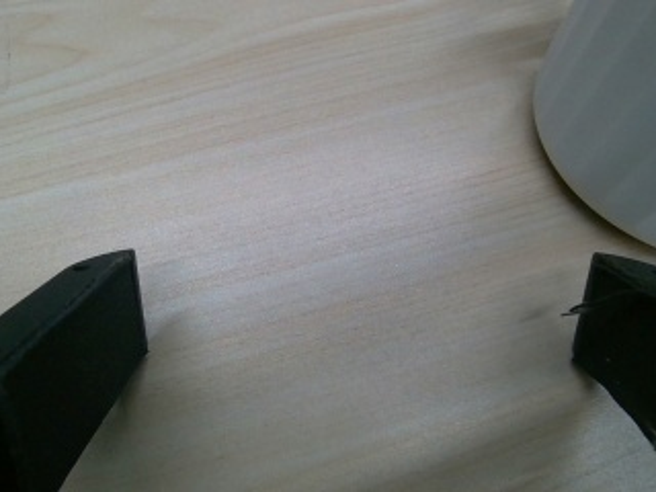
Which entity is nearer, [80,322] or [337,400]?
[80,322]

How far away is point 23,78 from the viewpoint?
13.4cm

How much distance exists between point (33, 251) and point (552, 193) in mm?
136

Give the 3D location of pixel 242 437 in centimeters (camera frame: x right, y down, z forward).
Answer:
(-1.8, 4.0, 9.3)

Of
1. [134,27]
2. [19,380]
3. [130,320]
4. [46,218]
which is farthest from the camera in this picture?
[134,27]

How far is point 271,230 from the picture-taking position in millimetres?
114

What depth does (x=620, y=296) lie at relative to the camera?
0.075 m

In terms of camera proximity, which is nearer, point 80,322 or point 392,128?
point 80,322

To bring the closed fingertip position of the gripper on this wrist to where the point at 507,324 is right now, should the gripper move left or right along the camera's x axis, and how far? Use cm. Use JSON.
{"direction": "right", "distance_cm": 3.5}

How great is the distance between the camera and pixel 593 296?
0.082m

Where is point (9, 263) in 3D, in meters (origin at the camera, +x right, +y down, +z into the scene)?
(-0.079, 0.004, 0.108)

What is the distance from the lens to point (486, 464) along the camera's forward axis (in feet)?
0.304

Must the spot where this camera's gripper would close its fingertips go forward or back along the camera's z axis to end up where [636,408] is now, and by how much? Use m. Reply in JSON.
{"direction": "back", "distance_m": 0.040}

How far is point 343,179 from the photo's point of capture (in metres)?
0.121

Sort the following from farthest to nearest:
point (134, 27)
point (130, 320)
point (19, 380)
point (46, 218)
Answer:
point (134, 27) > point (46, 218) > point (130, 320) > point (19, 380)

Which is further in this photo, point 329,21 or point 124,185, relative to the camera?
point 329,21

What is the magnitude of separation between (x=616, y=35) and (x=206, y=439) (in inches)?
4.71

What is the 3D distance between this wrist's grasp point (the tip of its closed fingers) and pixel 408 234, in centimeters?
1.7

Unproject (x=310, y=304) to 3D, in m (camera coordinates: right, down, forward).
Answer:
(-0.004, 0.014, 0.106)

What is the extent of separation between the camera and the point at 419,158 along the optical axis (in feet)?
0.410

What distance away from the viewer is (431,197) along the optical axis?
120mm

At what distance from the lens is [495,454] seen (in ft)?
0.306

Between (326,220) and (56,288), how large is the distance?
6.4 centimetres

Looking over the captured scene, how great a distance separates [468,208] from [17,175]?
122 millimetres

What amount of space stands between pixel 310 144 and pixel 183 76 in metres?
0.047

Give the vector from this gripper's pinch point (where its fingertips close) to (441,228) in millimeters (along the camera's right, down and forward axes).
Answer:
(22, -12, 2)

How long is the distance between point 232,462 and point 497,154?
10.3cm
